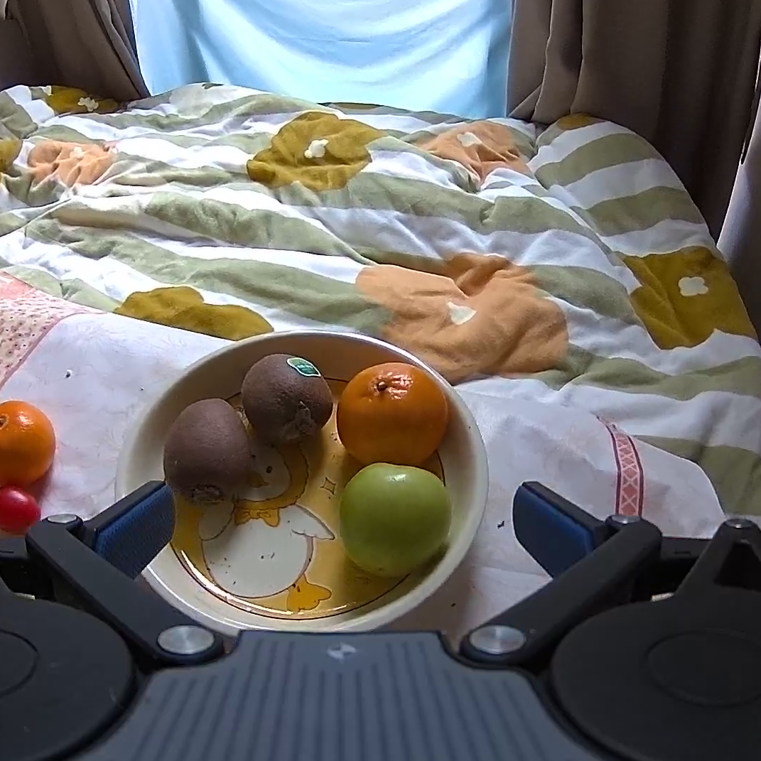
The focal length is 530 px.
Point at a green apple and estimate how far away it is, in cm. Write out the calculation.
Position in the image: (393, 509)
Opposite edges: (340, 514), (448, 527)
Apparent span = √((448 - 340)² + (527 - 514)²) = 109 px
Real span ≈ 5.0 cm
Depth = focal length × real span / apparent span = 530 × 5.0 / 109 = 24.3 cm
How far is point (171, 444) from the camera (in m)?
0.274
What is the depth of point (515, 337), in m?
0.607
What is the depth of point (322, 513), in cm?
27.6
